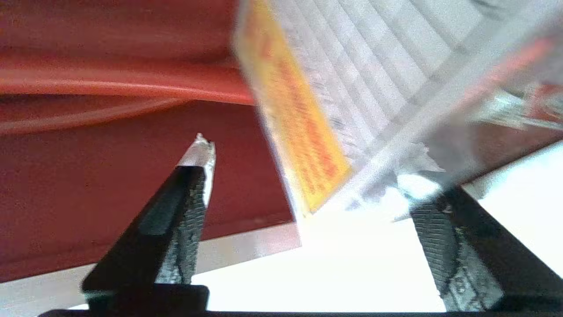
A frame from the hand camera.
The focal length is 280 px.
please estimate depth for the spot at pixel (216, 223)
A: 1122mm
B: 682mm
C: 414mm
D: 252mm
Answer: D
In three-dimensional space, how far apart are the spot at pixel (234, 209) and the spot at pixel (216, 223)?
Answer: 20mm
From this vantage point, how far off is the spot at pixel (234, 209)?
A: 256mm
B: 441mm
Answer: A
